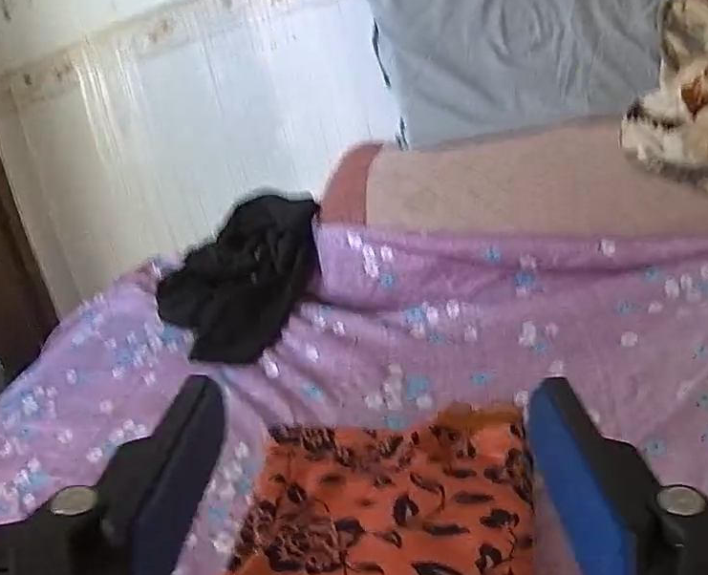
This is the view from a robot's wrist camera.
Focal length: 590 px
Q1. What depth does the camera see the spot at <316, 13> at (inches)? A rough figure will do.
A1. 41

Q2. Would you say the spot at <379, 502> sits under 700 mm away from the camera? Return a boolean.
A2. True

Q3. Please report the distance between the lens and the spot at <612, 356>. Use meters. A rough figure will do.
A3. 0.64

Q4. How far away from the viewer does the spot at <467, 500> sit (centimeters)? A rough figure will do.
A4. 44

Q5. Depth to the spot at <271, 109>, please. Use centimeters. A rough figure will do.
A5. 115

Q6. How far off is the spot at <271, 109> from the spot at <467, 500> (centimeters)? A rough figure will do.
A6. 93

